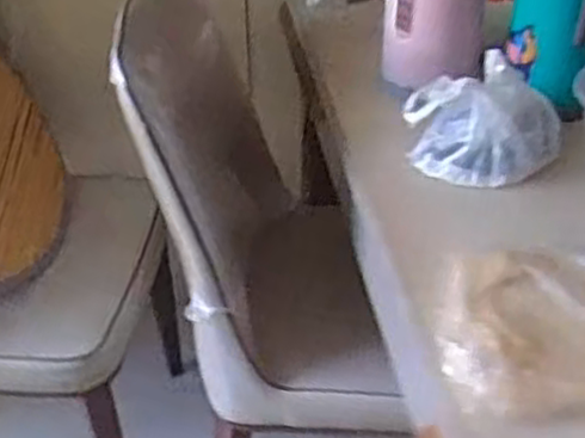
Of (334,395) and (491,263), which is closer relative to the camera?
(491,263)

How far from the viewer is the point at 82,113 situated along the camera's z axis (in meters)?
1.675

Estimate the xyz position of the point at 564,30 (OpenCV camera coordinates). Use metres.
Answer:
(0.347, -0.241, 1.112)

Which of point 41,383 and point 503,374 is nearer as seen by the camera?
point 503,374

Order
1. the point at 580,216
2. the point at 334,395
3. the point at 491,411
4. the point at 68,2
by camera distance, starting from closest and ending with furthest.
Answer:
the point at 491,411 → the point at 580,216 → the point at 334,395 → the point at 68,2

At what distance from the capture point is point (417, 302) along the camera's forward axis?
928mm

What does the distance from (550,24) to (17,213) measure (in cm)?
85.5

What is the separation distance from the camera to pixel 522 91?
102.5cm

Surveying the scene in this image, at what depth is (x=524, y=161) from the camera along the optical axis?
1014 millimetres

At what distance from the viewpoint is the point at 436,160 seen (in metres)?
1.035

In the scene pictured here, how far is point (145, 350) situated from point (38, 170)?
411 mm

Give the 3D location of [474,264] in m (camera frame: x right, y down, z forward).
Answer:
(0.177, 0.044, 0.845)

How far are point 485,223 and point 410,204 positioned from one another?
0.091 metres

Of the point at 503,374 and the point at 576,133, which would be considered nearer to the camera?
the point at 503,374

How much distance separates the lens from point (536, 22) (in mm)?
1115

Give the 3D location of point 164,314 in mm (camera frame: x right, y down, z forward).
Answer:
(-240, 181, 1692)

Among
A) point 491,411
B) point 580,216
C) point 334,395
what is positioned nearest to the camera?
point 491,411

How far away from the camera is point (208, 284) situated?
1105mm

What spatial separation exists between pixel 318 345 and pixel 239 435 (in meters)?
0.503

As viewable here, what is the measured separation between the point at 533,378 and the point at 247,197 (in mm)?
872

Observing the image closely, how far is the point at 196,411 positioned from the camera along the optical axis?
173.1cm

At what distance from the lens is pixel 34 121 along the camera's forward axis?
1500 mm

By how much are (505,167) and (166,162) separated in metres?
0.392
